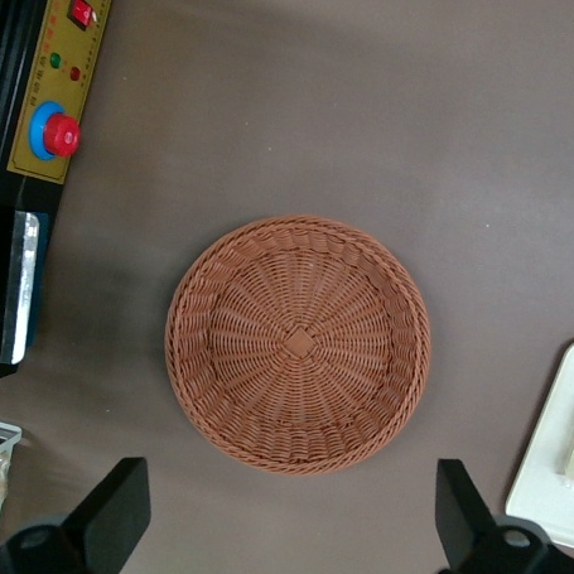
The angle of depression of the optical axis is 82 degrees.
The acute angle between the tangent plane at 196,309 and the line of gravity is 38 degrees.
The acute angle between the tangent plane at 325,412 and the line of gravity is 78 degrees.
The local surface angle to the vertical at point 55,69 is 1 degree.
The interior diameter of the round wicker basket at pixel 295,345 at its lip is 271 millimeters.
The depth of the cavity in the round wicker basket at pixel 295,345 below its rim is 45 millimeters.
